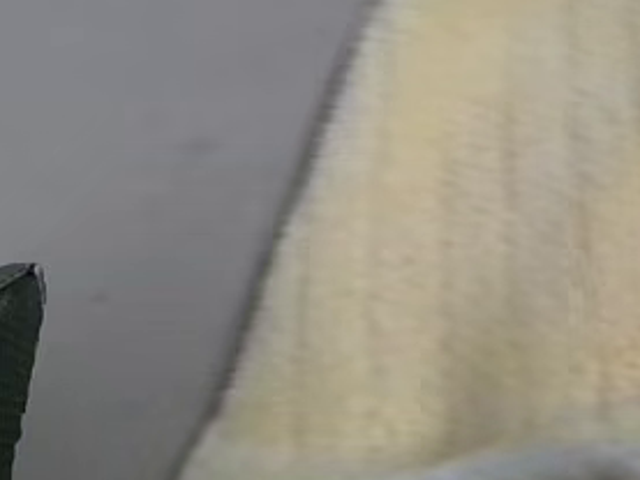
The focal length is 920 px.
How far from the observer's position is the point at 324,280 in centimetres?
17.0

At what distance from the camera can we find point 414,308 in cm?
16.3

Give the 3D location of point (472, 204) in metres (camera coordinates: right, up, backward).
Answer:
(0.027, 0.007, -0.167)

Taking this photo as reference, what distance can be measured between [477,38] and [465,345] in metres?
0.065

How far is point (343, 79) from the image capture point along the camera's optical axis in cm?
19.9

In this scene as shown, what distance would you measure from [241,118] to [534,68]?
6.3cm

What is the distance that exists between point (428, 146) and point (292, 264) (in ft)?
0.113

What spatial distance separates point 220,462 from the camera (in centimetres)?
16.1

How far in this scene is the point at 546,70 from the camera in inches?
6.96

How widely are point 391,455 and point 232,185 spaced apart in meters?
0.068

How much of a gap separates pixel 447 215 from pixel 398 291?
0.055ft

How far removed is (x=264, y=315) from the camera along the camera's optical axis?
17.5 cm

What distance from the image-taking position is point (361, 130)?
180 millimetres

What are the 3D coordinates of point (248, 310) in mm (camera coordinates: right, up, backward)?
(-14, -14, -176)

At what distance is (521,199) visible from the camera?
16.5cm

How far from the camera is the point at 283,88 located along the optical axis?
0.202m

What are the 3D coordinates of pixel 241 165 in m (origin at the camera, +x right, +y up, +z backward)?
(-0.017, 0.016, -0.194)
